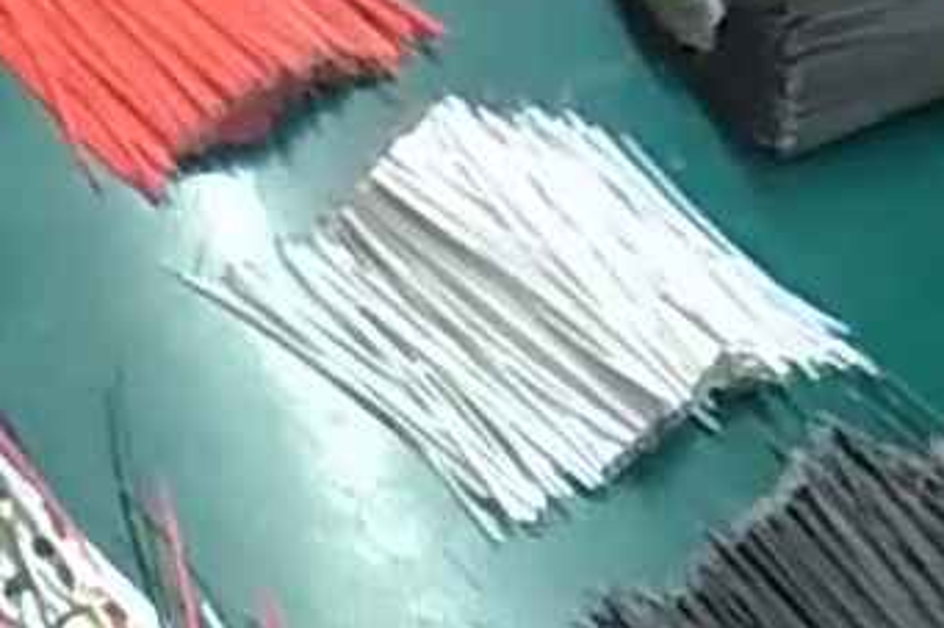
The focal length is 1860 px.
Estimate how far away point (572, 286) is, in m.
0.380
